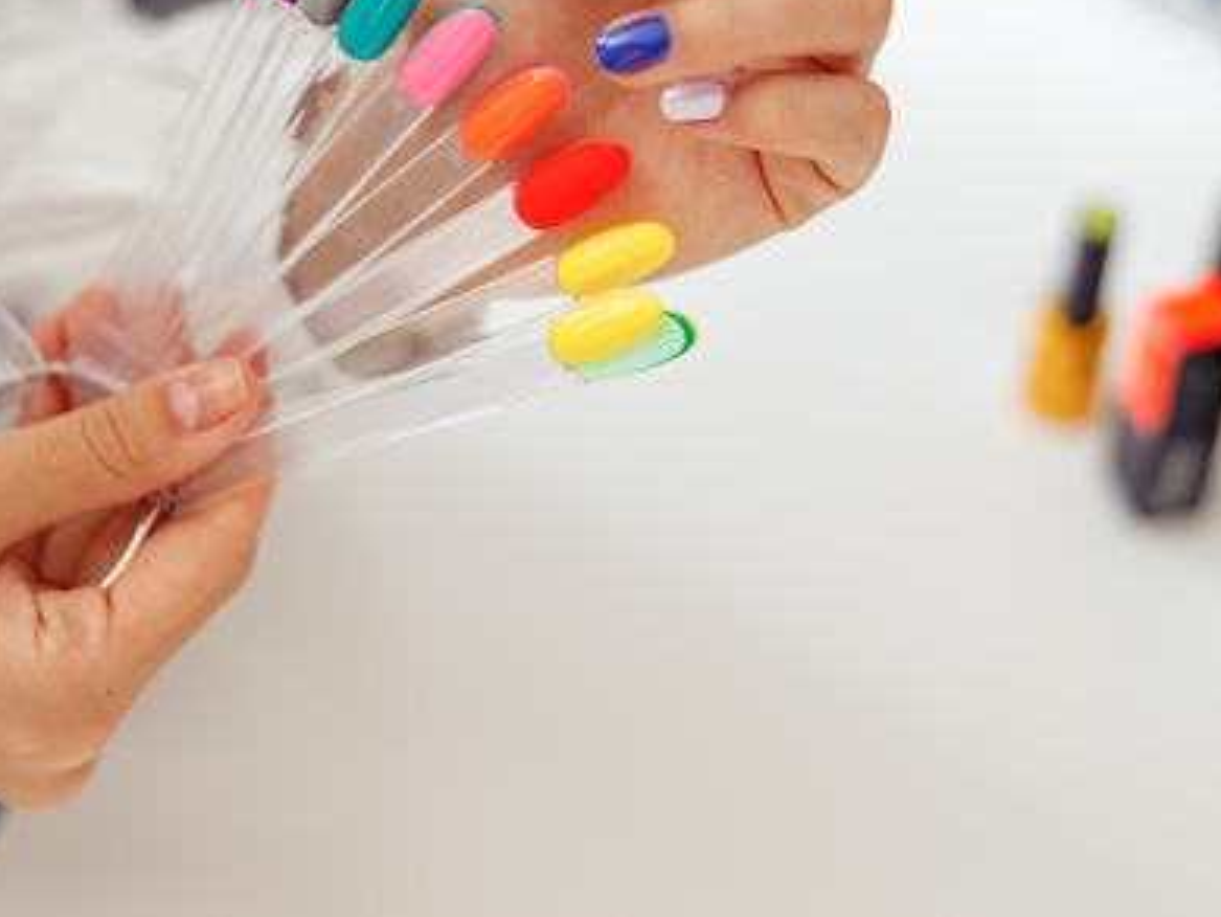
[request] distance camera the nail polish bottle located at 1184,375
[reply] Looks like 79.6 cm.
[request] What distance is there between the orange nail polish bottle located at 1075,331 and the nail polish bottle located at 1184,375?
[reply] My estimate is 4.6 cm.
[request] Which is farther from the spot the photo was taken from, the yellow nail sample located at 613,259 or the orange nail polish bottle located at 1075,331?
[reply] The orange nail polish bottle sits farther back.
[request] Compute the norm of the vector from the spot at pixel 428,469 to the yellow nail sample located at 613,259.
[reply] Approximately 20.5 cm.
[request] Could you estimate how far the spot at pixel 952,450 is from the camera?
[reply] The camera is 83.5 cm from the spot at pixel 952,450.
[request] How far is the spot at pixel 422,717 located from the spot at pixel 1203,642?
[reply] Roughly 21.7 cm.
